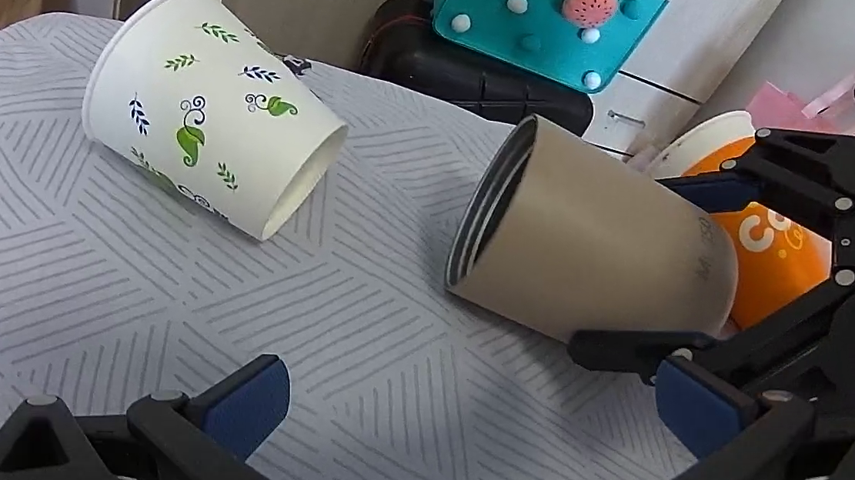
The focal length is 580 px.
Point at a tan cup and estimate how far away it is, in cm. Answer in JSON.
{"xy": [568, 242], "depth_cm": 19.1}
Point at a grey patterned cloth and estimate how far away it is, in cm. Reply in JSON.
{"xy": [12, 263], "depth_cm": 14.4}
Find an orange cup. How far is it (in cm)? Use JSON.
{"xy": [782, 260], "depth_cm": 28.1}
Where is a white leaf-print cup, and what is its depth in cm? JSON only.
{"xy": [188, 93], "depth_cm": 16.3}
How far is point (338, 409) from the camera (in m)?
0.173
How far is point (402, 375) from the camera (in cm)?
19.3
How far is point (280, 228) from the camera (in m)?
0.212
